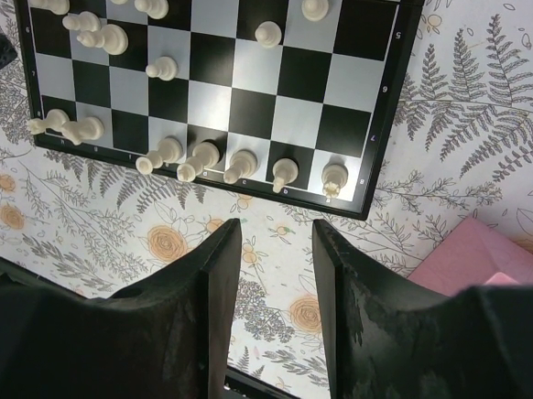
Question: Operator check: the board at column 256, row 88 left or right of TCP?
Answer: left

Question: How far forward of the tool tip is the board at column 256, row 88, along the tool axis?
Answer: 12.3 centimeters

